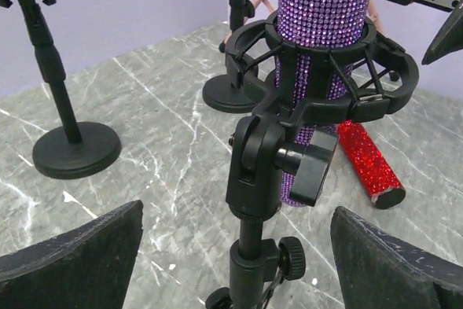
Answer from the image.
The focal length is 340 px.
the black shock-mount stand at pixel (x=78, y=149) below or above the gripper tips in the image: Above
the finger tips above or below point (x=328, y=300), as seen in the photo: Above
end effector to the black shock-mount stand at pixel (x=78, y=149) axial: 216mm
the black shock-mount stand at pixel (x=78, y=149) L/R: Left
